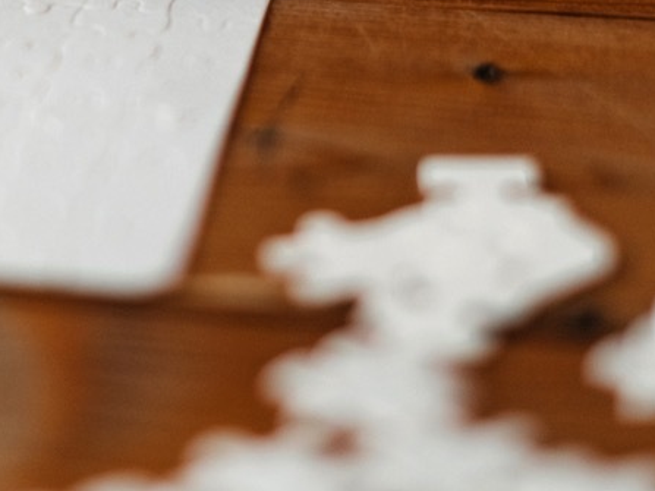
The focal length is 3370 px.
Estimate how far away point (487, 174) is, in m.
0.74
